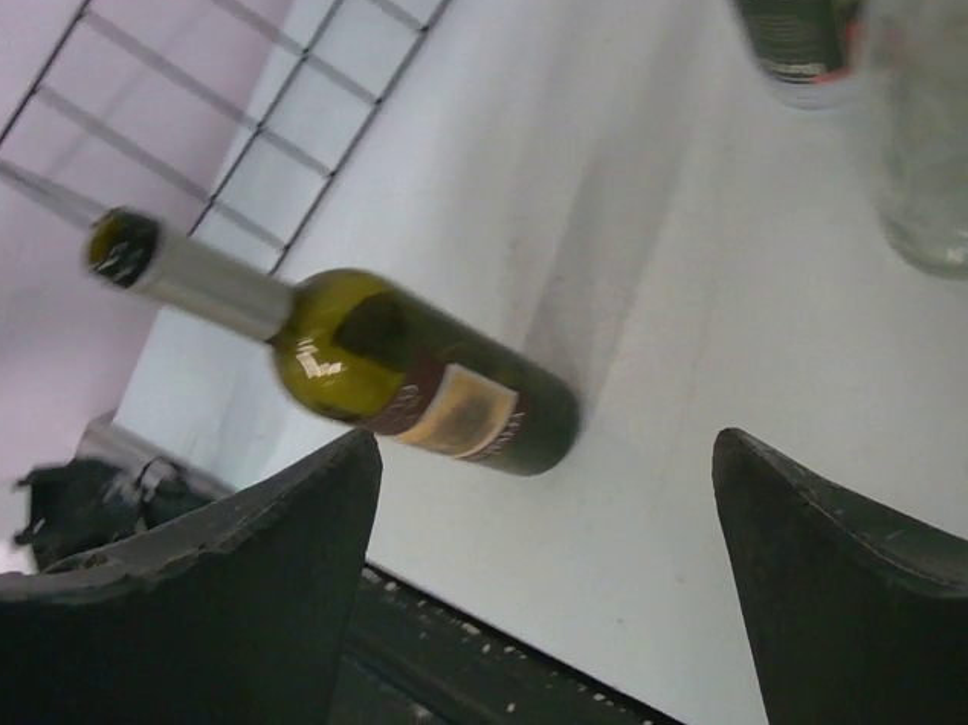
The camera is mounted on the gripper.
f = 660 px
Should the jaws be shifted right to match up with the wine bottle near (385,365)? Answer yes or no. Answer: No.
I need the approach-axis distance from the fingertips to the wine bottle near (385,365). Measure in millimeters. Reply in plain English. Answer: Along the gripper's pointing direction, the wine bottle near (385,365) lies ahead of the fingertips by 107 mm.
